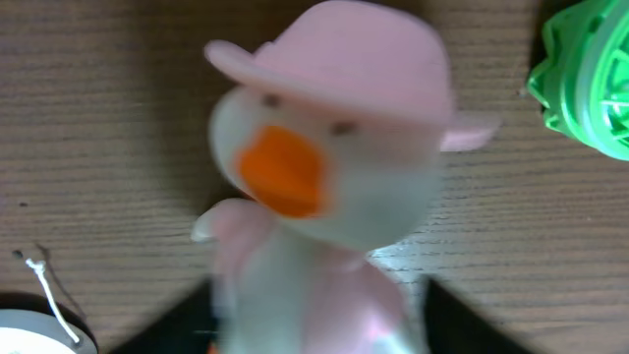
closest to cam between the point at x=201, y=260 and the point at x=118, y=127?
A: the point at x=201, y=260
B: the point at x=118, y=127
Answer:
B: the point at x=118, y=127
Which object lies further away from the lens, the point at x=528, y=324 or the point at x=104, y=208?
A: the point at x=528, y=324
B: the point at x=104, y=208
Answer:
A: the point at x=528, y=324
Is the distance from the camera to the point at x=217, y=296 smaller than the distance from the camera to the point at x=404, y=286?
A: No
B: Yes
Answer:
B: Yes
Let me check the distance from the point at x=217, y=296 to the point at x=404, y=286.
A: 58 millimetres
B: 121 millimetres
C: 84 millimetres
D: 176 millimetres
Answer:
C: 84 millimetres
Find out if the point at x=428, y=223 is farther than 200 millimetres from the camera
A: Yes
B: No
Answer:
B: No
